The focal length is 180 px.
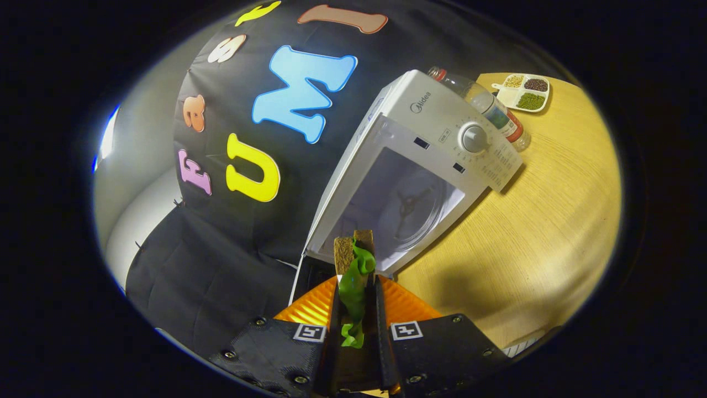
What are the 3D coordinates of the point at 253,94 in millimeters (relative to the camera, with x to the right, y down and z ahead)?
(-373, -453, 438)

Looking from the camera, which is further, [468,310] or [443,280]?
[443,280]

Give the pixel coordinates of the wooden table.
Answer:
(541, 232)

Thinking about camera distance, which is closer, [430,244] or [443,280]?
[443,280]

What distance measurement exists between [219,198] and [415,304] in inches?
41.90

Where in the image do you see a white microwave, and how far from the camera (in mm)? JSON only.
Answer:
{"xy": [436, 129], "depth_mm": 171}

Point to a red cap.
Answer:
(437, 74)

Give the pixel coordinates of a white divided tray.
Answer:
(525, 90)

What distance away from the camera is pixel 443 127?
168mm

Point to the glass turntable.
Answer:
[411,208]

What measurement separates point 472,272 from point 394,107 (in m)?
0.293

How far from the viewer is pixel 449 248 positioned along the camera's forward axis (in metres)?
0.310

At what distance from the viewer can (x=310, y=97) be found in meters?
0.449

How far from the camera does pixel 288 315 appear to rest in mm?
76

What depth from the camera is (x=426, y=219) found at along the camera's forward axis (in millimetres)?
321

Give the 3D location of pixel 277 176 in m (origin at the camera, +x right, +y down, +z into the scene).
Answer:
(-0.324, -0.136, 0.661)

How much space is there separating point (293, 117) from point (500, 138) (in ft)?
1.871

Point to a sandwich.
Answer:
(353, 256)

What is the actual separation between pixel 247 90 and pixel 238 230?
2.752 ft

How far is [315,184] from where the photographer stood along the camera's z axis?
0.669m

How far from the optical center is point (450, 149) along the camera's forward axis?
0.188 metres

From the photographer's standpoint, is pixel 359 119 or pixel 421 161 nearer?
pixel 421 161

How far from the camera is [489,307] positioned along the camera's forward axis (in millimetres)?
167
